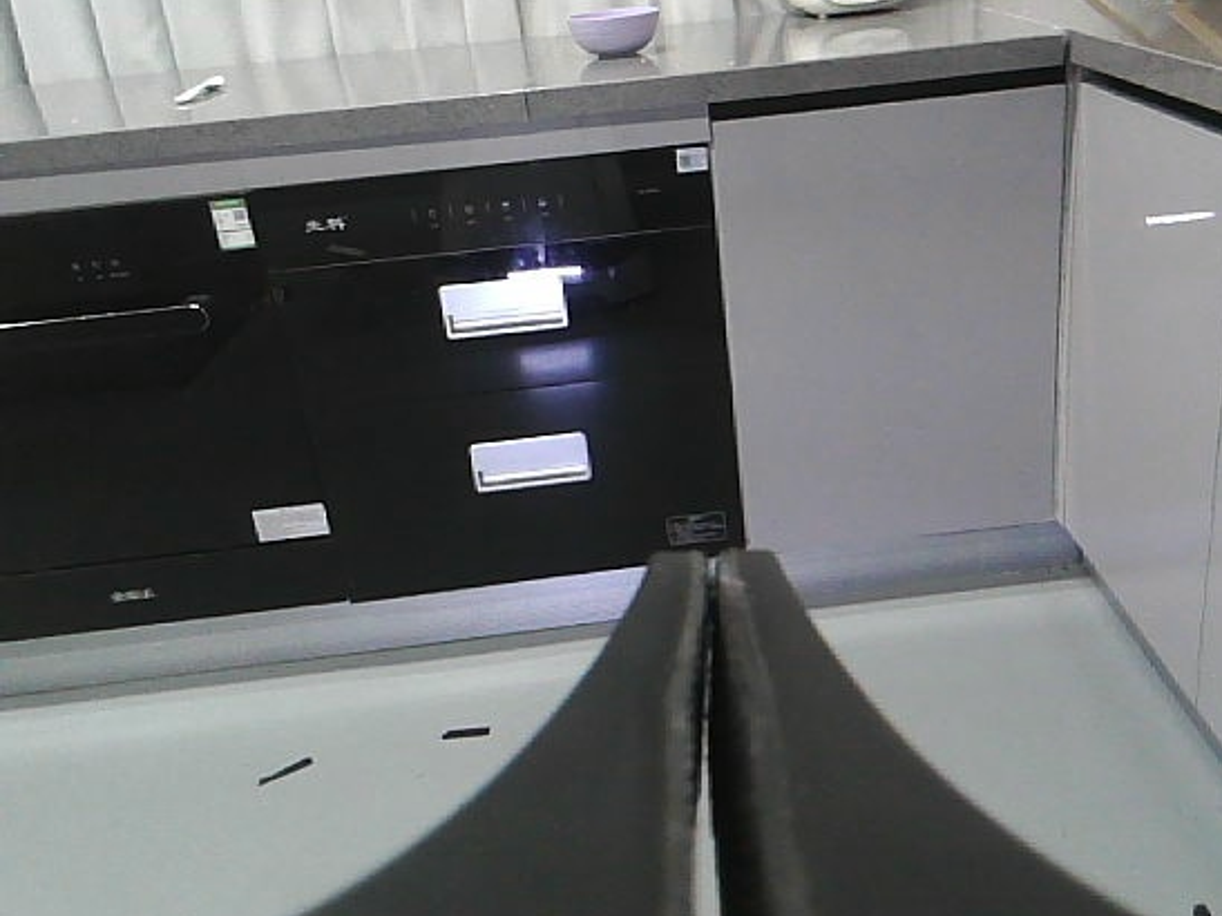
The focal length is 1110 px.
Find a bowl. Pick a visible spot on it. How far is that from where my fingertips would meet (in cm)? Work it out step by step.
Where the fingertips would meet: pixel (716, 634), depth ≈ 12.0 cm
Bowl: pixel (617, 32), depth ≈ 154.3 cm
Forward = object depth − fingertip depth = 154.3 − 12.0 = 142.3 cm
Right of the fingertips ≈ -13.6 cm
Down from the fingertips ≈ -47.8 cm
Total distance = √(forward² + right² + down²) = √(142.3² + (-13.6)² + (-47.8)²) = 150.7 cm
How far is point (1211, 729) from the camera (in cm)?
122.0
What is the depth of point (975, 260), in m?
1.50
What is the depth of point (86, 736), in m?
1.59
